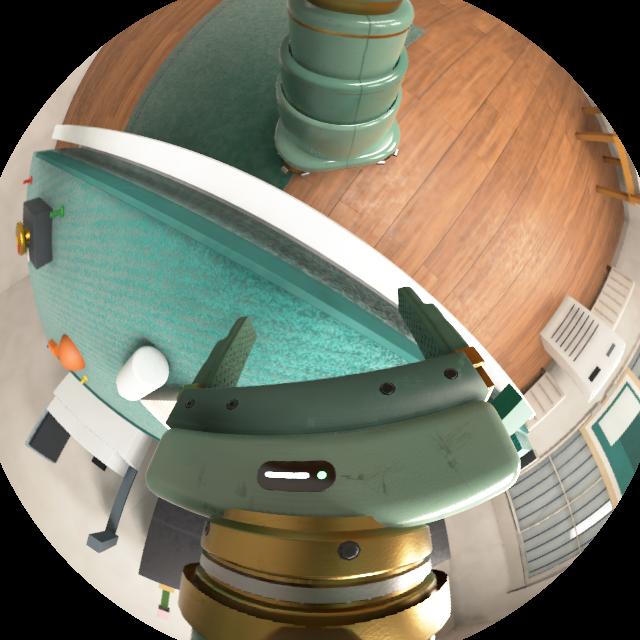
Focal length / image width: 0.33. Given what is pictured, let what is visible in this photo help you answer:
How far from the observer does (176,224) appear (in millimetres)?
162

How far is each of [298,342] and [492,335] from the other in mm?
1720

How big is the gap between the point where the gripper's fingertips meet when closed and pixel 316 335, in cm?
8.8

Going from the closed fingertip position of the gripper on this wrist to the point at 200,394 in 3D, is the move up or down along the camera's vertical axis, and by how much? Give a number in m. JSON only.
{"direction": "down", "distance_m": 0.034}

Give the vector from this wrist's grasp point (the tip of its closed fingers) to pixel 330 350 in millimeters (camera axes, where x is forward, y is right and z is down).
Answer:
(96, 10, 41)

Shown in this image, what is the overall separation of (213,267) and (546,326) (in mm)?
2516

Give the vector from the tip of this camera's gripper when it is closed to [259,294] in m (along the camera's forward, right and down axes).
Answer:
(0.060, -0.065, -0.022)

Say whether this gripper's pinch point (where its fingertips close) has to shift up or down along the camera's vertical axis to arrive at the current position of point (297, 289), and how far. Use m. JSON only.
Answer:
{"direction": "up", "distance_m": 0.024}

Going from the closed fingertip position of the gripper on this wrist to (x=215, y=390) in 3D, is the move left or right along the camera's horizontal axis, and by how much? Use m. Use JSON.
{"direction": "left", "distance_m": 0.042}

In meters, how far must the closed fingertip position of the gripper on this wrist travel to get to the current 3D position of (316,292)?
0.066

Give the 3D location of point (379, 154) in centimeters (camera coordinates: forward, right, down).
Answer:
(57.0, 21.2, -59.0)

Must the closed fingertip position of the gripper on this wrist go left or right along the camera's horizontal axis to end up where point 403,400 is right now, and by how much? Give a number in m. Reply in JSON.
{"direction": "right", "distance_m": 0.021}

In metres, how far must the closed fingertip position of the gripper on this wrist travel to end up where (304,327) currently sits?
0.083

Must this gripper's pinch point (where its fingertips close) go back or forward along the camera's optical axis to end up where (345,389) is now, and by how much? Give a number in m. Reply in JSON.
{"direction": "back", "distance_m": 0.092}

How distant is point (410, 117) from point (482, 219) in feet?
2.244

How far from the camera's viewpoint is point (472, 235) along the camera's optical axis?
91.8 cm

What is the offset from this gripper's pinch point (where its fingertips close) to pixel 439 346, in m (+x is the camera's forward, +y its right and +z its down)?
(-0.070, 0.051, 0.017)

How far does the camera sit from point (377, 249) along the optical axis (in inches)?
39.65

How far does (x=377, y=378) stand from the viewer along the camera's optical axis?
0.201 ft

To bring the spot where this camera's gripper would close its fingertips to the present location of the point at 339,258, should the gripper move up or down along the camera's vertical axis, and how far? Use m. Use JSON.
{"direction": "up", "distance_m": 0.071}
